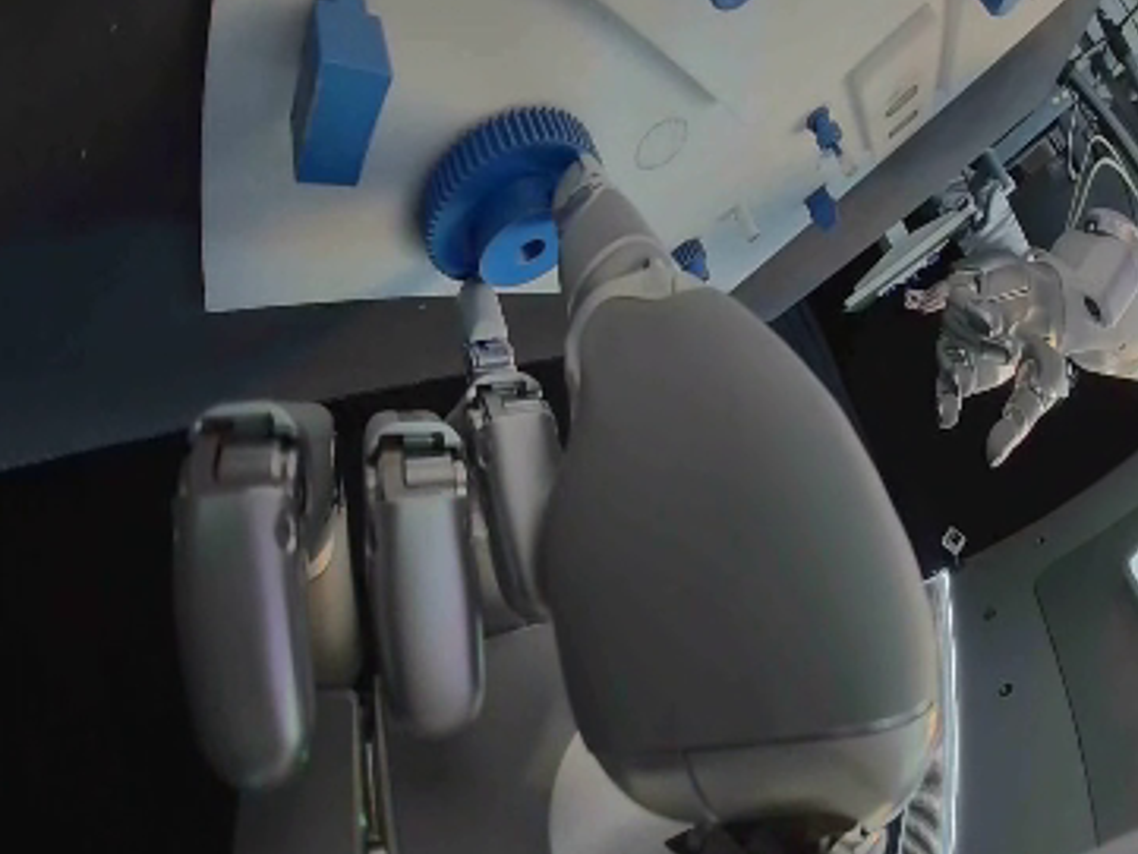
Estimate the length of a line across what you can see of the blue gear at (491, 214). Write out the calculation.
True size ≈ 4.9 cm
Endpoints: (469, 278), (530, 109)
Size in the image = √((530 − 469)² + (278 − 109)²) = 180 px
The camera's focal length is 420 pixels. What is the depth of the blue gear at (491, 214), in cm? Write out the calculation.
Depth = focal length × true size / size in the image = 420 × 4.9 / 180 = 11.4 cm
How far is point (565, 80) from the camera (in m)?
0.107
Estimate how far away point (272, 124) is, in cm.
7.3
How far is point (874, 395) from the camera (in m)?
2.202
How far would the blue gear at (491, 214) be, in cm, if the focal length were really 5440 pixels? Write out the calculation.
Depth = focal length × true size / size in the image = 5440 × 4.9 / 180 = 148.1 cm
